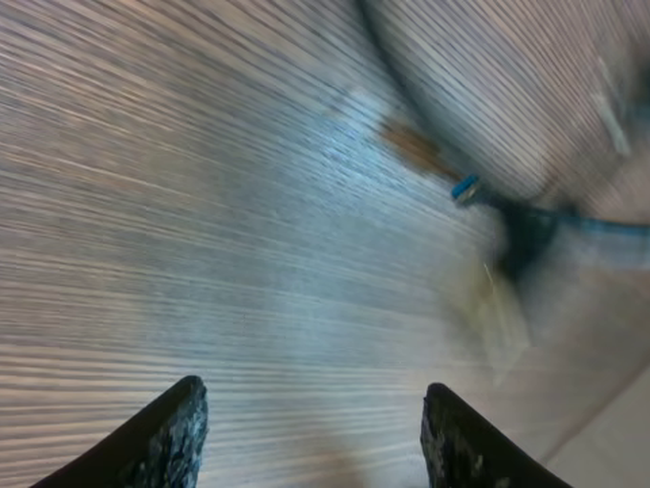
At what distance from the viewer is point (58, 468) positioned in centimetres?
20.3

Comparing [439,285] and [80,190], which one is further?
[439,285]

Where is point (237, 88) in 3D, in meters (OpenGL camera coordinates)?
(-0.028, 0.049, -0.139)

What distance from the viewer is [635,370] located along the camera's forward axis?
2.326ft

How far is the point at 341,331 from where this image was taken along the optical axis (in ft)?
0.806

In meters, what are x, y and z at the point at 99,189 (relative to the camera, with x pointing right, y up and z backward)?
(-0.071, 0.017, -0.136)

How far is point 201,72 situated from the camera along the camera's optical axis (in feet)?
0.429

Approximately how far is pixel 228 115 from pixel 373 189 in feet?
0.246

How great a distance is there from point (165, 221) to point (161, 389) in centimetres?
9.4

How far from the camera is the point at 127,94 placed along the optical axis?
125 millimetres

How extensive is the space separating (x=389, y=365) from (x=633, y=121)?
8.36 inches

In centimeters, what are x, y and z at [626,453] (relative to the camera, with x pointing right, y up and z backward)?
(51.4, -35.7, -74.5)

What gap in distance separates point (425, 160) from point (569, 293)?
25.2cm

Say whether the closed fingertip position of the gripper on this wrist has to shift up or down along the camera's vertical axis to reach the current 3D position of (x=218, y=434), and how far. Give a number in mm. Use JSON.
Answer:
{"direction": "down", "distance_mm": 75}

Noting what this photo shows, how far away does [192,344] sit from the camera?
197mm

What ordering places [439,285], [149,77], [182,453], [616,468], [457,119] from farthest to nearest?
[616,468], [439,285], [457,119], [149,77], [182,453]

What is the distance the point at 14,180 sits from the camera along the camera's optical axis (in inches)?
4.87

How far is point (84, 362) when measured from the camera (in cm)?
17.4

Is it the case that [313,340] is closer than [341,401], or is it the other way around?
[313,340]

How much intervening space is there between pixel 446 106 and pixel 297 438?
23.2 centimetres

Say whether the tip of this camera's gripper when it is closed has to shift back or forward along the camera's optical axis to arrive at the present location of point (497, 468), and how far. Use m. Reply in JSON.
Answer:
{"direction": "back", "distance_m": 0.036}

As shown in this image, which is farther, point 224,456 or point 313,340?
point 224,456

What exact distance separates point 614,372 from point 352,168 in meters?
0.655

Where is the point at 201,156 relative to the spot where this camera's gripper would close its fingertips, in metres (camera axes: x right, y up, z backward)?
(-0.039, 0.063, -0.051)

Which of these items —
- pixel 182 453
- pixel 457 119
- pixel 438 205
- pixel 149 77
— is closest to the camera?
pixel 182 453

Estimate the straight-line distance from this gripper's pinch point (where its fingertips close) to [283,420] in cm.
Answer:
19.7

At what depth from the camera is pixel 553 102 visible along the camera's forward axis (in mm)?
217
